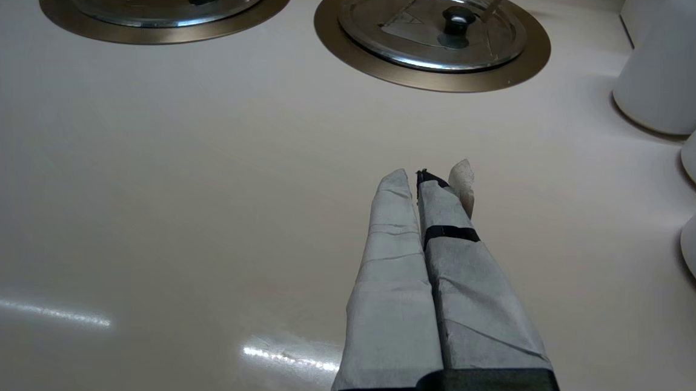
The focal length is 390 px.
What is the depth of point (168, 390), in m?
0.21
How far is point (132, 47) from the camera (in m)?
0.39
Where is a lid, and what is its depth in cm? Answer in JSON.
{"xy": [414, 22], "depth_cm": 47.9}
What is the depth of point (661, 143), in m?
0.38
